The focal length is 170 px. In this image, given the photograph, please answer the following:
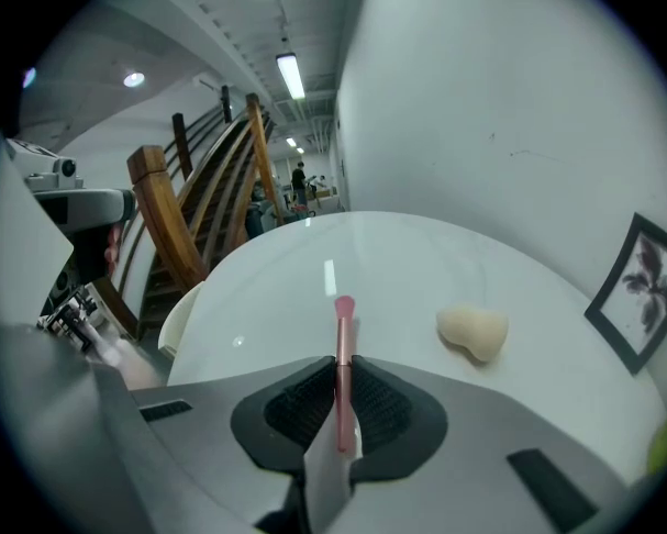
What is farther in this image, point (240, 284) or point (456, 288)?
point (240, 284)

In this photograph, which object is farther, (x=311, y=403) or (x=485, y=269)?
(x=485, y=269)

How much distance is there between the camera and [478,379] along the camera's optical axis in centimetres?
8.7

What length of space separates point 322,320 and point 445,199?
1.764ft

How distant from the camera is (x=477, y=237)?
0.28 meters

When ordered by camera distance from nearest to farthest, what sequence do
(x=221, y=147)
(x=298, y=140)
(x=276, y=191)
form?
(x=221, y=147) → (x=276, y=191) → (x=298, y=140)

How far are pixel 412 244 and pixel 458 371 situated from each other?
23.9 centimetres

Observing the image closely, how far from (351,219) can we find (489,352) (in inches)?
18.00

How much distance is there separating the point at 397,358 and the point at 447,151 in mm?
577

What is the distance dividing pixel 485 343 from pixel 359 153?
1.90m

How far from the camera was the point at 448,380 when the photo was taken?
0.10 metres

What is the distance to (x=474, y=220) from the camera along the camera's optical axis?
1.136ft

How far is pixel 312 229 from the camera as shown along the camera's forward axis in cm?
45.9

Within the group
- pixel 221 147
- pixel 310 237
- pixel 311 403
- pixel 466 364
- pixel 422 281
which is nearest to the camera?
pixel 311 403

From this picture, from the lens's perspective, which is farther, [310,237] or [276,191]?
[276,191]

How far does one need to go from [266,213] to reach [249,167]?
72.5 centimetres

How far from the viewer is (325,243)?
355mm

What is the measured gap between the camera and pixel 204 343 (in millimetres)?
165

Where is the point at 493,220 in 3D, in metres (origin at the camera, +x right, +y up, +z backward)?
(0.368, 0.114, -0.283)

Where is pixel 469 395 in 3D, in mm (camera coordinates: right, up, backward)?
(111, -105, -89)

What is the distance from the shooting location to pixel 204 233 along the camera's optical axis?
1166 millimetres

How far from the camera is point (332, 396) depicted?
94 millimetres

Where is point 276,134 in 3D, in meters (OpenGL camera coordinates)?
(-1.571, 3.560, -3.752)
